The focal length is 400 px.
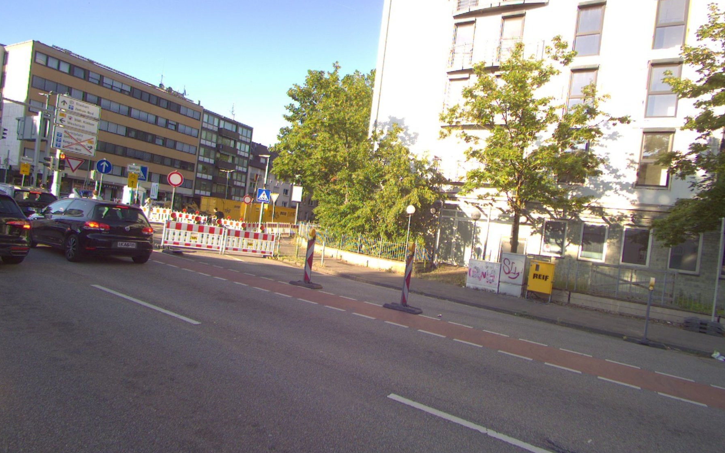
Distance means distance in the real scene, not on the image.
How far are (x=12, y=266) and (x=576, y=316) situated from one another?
43.7 ft

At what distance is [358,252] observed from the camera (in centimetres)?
1853

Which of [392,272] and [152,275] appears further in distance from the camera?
[392,272]

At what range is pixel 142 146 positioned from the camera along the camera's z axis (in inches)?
2416

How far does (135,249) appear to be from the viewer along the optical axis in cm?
998

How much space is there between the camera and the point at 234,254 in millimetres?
17252

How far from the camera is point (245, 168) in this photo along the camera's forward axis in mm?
79339

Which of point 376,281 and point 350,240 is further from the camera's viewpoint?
point 350,240

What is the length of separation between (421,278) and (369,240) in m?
3.78

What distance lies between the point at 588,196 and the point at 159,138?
212 feet

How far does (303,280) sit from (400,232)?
22.6ft

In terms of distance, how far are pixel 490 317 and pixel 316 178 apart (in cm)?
1597

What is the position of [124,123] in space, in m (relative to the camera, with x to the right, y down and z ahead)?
(-34.13, -14.26, 58.91)

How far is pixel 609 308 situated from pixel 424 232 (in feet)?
33.5

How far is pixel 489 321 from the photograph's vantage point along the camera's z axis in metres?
9.21

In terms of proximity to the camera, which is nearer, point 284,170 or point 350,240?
point 350,240

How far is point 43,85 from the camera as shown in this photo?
166 ft

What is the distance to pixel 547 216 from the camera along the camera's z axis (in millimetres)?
18206

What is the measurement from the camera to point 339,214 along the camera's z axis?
66.0ft

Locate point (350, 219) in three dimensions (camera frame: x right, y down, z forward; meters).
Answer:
(-0.56, -0.30, 18.69)

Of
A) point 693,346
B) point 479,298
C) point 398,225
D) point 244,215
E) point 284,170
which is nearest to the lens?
point 693,346

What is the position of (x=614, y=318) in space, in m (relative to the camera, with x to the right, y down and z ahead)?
(7.27, 2.56, 11.37)

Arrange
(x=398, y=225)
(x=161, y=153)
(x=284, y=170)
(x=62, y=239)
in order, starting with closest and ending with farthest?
(x=62, y=239) < (x=398, y=225) < (x=284, y=170) < (x=161, y=153)
